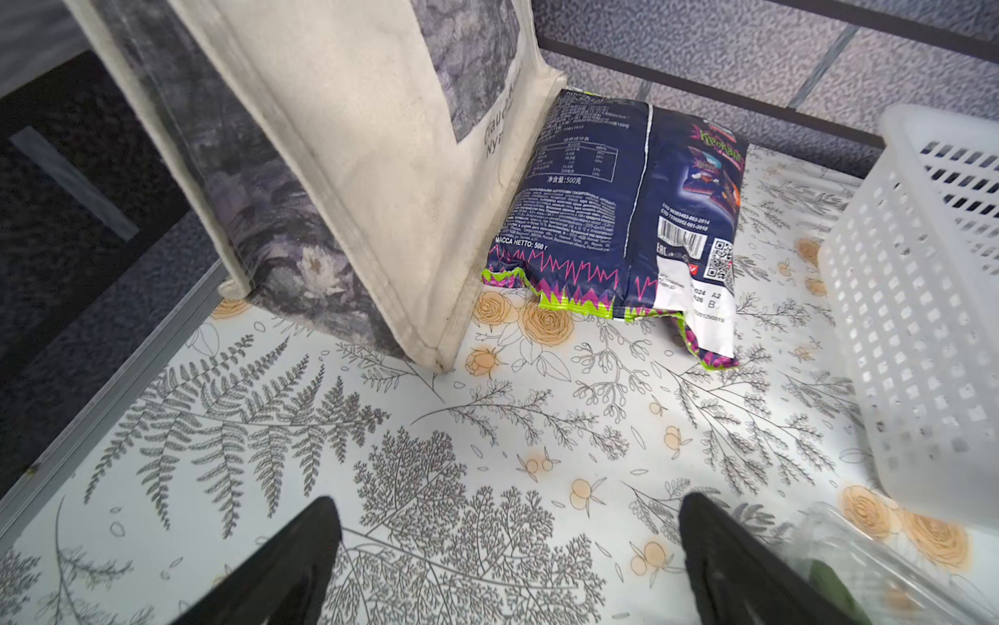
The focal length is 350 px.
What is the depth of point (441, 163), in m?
0.20
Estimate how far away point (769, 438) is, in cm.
22.7
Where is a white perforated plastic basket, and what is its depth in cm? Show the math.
Position in the image: (910, 248)
Edge pixels: (909, 105), (909, 507)
Apparent span = 507 - 105 = 402 px
True span ~ 23.3 cm
Depth = focal length * true span / apparent span = 350 * 23.3 / 402 = 20.3 cm
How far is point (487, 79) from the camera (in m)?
0.22
